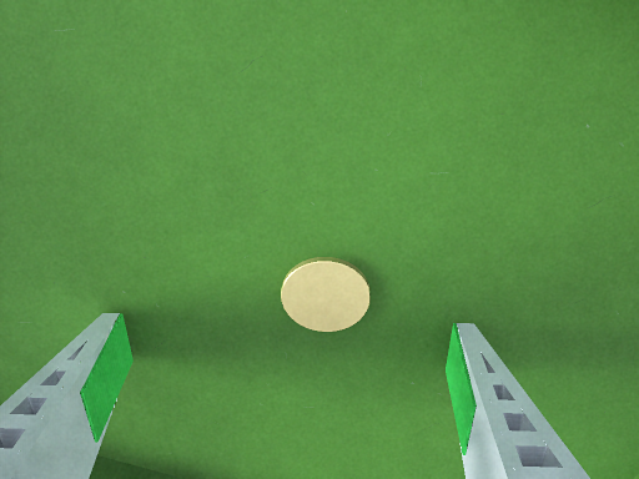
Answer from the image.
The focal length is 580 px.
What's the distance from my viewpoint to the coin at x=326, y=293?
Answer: about 12.4 centimeters
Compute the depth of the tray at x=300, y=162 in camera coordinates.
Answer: about 11.0 centimeters
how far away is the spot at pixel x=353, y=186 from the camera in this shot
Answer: about 11.2 centimeters
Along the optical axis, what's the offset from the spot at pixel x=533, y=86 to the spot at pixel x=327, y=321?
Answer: about 2.8 centimeters
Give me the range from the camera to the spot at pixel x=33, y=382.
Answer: about 10.9 centimeters
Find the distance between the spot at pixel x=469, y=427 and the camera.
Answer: about 11.2 centimeters
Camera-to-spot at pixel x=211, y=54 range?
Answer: about 10.0 centimeters
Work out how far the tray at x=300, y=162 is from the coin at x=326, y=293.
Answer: about 3.0 centimeters
